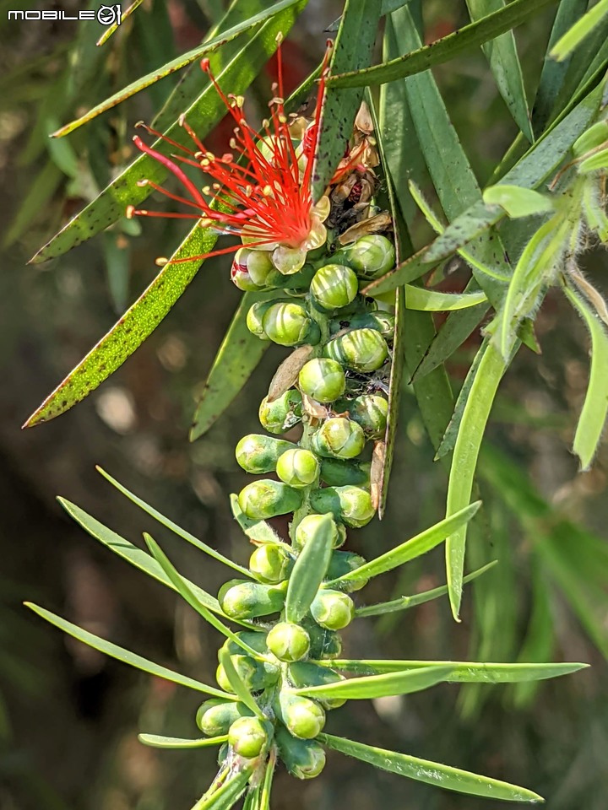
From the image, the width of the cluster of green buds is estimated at 0.8 inches.
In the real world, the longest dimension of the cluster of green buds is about 2.9 inches.
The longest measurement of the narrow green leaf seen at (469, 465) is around 1.5 inches.
